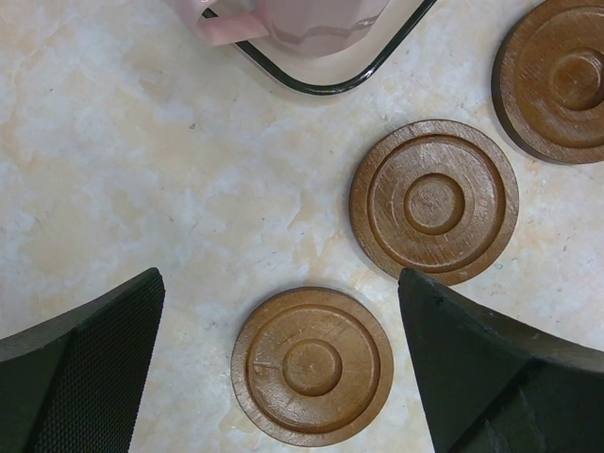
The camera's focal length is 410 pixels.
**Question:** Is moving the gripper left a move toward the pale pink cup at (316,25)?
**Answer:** no

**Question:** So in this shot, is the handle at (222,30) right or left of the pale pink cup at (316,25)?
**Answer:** left

